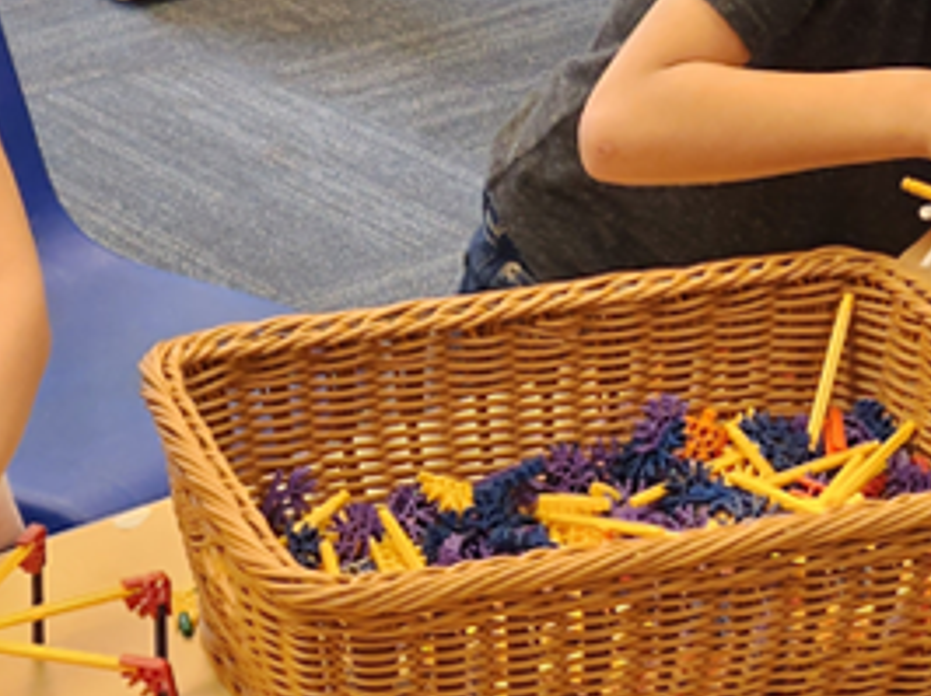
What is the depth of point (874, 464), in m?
1.08
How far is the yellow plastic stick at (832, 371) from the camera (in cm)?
115.5
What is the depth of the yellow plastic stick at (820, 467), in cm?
109.5
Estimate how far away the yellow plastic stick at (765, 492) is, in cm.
103.9
